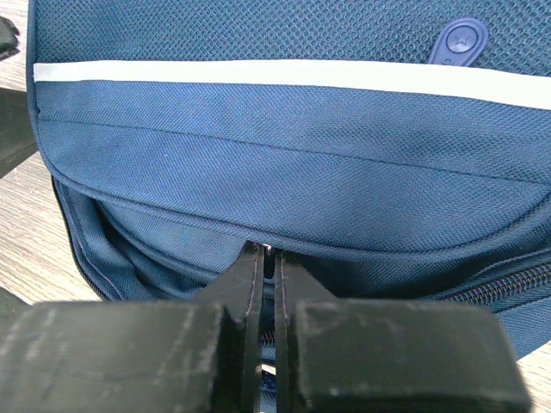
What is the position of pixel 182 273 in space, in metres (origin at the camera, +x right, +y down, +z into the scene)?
(-0.047, 0.033, 0.167)

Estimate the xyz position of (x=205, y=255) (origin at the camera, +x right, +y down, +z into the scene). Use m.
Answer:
(-0.033, 0.023, 0.154)

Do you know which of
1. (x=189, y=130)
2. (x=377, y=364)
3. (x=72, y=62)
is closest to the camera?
(x=377, y=364)

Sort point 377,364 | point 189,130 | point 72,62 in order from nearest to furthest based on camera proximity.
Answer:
point 377,364, point 189,130, point 72,62

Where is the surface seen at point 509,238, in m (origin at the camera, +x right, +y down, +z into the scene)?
(0.079, 0.011, 0.113)

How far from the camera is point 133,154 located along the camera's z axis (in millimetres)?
149

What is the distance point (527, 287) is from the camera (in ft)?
0.37

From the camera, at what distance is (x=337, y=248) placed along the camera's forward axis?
0.12m

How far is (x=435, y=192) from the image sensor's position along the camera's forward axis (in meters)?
0.11

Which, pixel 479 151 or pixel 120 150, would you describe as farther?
pixel 120 150

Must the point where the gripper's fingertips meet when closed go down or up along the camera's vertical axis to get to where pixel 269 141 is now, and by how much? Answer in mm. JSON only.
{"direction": "up", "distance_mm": 42}

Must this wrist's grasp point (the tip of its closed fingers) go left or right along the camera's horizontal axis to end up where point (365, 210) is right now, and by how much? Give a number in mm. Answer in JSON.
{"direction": "right", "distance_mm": 34}

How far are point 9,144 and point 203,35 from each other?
5.76 inches

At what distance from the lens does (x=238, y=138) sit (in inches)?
5.12

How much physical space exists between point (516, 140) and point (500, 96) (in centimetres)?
1.4

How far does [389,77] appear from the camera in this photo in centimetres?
11.1

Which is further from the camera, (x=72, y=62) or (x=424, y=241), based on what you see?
(x=72, y=62)

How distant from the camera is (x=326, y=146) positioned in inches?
4.74

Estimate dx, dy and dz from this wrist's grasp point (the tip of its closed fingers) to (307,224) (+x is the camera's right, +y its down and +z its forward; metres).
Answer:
(0.014, -0.012, -0.029)

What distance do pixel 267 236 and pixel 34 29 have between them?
0.16 meters

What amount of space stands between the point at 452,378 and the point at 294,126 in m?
0.10

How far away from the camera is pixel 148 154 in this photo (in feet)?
0.48

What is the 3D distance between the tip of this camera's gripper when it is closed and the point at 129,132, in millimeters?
82

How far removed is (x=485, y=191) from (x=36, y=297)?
30.8cm

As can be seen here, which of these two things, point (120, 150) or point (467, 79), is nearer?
point (467, 79)

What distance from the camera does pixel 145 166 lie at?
0.15 metres

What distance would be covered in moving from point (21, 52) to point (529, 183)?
0.38m
